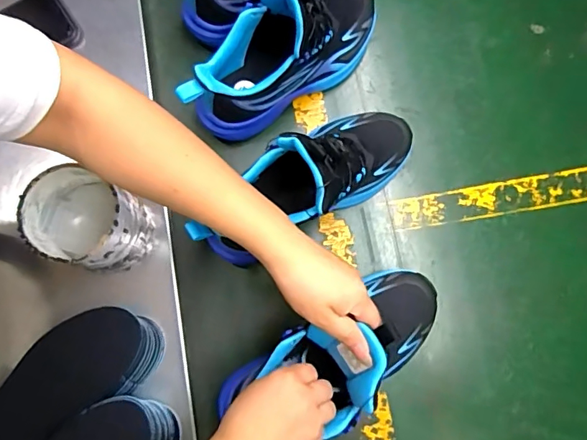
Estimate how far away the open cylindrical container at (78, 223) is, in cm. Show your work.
Edge pixels: (17, 217), (156, 217)
Real size: about 12.9 cm
Apparent size = 156 - 17 = 139 px
Focal length: about 470 px
Distance from the camera = focal length * real size / apparent size = 470 * 12.9 / 139 = 43.6 cm
